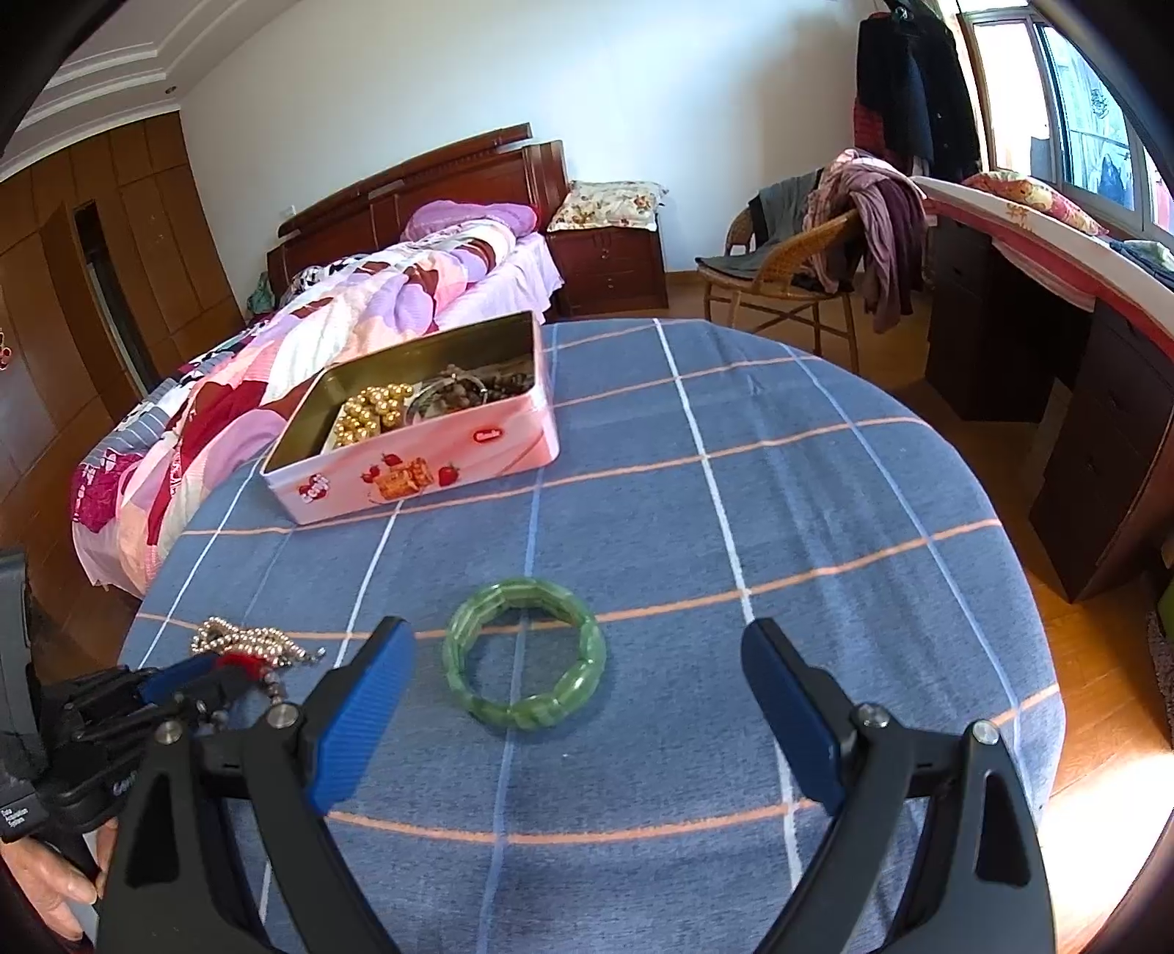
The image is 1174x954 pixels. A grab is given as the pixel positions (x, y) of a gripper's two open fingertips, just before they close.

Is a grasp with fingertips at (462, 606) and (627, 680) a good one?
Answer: Yes

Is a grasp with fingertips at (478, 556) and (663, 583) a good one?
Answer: No

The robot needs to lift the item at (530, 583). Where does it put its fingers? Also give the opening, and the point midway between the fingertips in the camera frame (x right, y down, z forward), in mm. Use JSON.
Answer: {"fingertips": [[434, 709], [610, 597]], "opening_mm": 83, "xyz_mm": [-19, 59, 166]}

